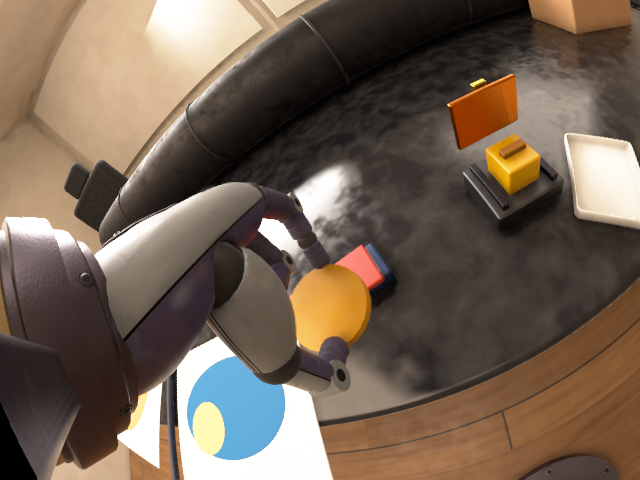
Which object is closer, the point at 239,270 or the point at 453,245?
the point at 239,270

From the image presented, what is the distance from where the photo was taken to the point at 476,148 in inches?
12.94

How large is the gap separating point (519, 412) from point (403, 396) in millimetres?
788

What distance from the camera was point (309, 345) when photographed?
16.9cm

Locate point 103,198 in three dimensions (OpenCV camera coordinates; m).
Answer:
(-1.800, -0.345, 1.595)

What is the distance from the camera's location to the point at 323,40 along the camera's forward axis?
0.514 m

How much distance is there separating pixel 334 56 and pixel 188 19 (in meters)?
2.325

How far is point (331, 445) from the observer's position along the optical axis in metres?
0.843

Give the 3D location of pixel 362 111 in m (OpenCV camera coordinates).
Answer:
(0.101, -0.307, 0.558)

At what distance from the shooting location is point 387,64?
2.094ft

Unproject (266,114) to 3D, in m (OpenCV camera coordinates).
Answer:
(-0.151, -0.354, 0.658)

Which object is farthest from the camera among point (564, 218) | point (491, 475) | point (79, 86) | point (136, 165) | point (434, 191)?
point (136, 165)

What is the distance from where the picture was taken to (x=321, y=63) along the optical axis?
56.2 centimetres

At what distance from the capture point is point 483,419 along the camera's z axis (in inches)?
24.02

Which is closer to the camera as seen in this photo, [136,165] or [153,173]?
[153,173]

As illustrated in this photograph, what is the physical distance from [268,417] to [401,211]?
0.347m

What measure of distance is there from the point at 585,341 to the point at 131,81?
385.8 centimetres

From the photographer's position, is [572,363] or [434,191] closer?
[434,191]

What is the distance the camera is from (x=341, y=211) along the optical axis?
1.390 feet

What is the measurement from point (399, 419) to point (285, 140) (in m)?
1.046

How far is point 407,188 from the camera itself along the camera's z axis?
1.211 feet

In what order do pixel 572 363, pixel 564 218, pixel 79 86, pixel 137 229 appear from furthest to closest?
pixel 79 86 → pixel 572 363 → pixel 564 218 → pixel 137 229

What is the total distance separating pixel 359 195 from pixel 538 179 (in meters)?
0.276
